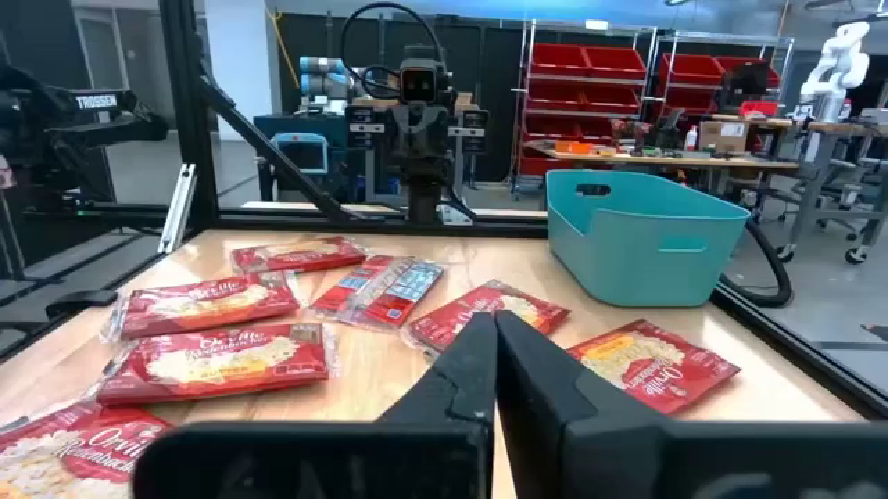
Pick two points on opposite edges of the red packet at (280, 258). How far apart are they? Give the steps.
Actual size ≈ 16.9 cm
Endpoints: (232, 265), (360, 248)
Size in the image = √((360 - 232)² + (265 - 248)²) = 129 px
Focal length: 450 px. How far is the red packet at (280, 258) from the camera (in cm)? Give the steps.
Depth = focal length × actual size / size in the image = 450 × 16.9 / 129 = 59.0 cm
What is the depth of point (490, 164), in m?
4.592
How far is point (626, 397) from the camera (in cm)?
6.5
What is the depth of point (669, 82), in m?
3.937
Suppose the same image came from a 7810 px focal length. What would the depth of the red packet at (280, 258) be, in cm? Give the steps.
Depth = focal length × actual size / size in the image = 7810 × 16.9 / 129 = 1023.2 cm
